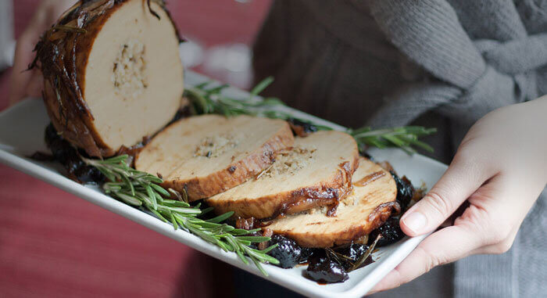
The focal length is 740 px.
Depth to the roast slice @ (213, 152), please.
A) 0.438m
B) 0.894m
A)
